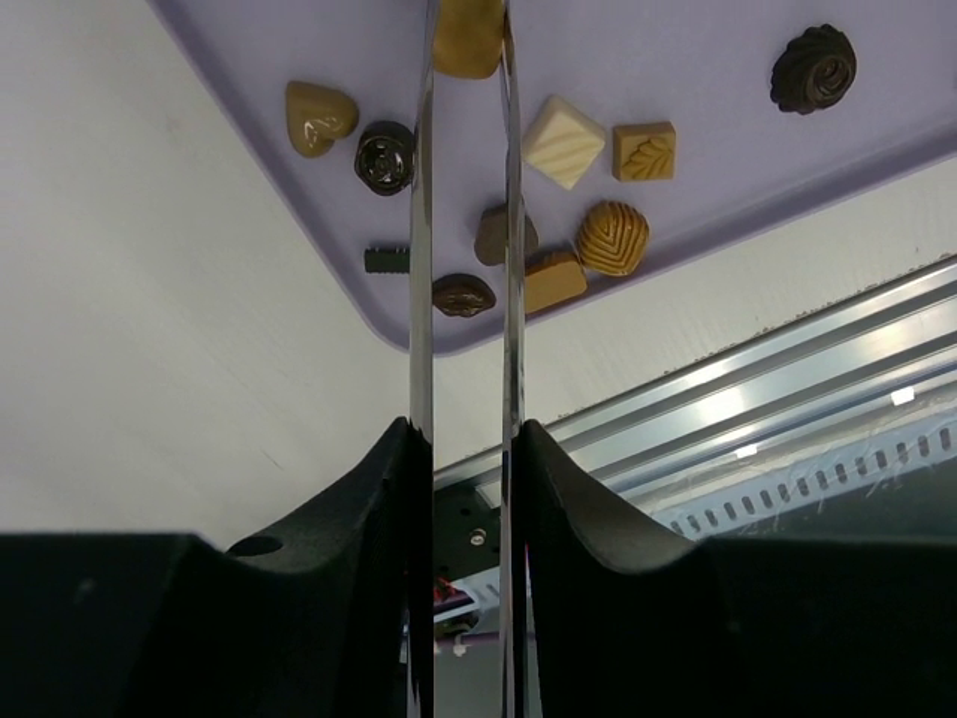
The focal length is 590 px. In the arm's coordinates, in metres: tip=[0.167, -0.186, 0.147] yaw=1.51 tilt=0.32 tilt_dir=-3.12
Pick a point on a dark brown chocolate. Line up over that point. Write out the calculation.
Dark brown chocolate: pixel (812, 75)
Going straight down, the gripper lands at: (476, 255)
Gap right in the picture ≈ 0.121 m
Gap up in the picture ≈ 0.072 m
Picture right, in the arm's axes = (cos(yaw), sin(yaw)) = (cos(1.51), sin(1.51)) = (0.061, 0.998)
Picture up, in the arm's axes = (-sin(yaw), cos(yaw)) = (-0.998, 0.061)
Move = gap right × picture right + gap up × picture up = 0.121 × (0.061, 0.998) + 0.072 × (-0.998, 0.061) = (-0.064, 0.125) m
Goal = tip + move = (0.167, -0.186) + (-0.064, 0.125) = (0.103, -0.061) m
Length of the move = √((-0.064)² + 0.125²) = 0.140 m
Lined up before moving (within 0.02 m)? 0.140 ≥ 0.02, so no
